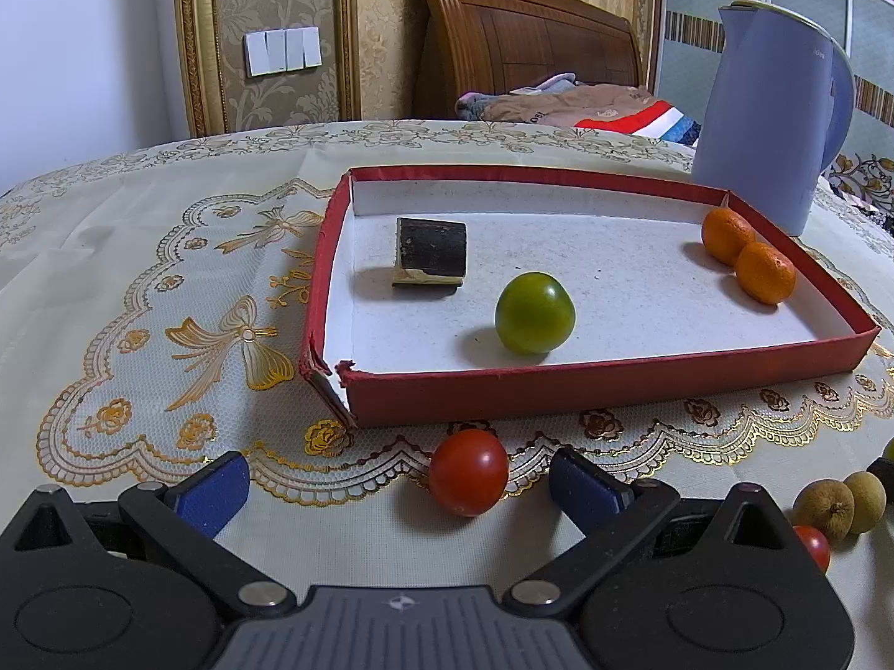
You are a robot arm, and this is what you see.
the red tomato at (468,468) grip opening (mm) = 24
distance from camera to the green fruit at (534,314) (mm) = 184
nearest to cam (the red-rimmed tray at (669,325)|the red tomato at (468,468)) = red tomato
